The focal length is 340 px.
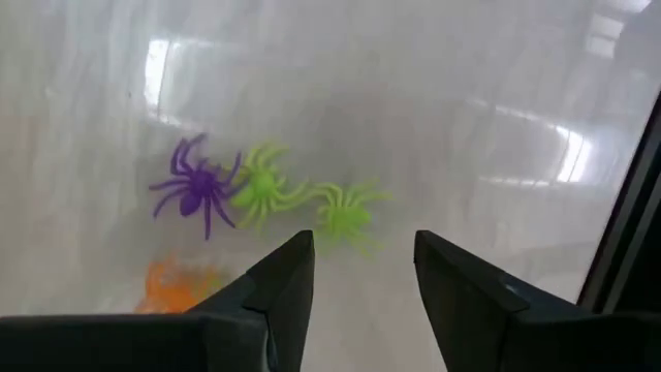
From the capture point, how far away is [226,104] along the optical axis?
101 mm

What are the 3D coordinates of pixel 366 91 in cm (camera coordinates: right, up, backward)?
(1.1, 3.3, -11.3)

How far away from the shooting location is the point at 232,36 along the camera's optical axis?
9.8cm

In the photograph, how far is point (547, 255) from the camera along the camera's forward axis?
5.90 inches

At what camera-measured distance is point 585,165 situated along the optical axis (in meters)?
0.148

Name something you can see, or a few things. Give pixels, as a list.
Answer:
- purple spider (195, 187)

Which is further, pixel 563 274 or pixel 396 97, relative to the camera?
pixel 563 274

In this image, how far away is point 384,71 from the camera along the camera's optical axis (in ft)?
0.374

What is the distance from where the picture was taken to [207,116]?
10.0 cm

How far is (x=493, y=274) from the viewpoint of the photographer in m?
0.074

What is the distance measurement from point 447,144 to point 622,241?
10.6cm

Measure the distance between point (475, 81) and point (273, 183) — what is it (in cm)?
8.4

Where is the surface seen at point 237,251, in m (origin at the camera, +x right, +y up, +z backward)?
(-0.032, -0.021, -0.110)

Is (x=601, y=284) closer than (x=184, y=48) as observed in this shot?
No

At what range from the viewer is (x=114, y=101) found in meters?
0.092

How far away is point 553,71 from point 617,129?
0.047 metres

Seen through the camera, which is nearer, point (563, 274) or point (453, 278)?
point (453, 278)

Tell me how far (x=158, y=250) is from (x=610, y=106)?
0.629 ft
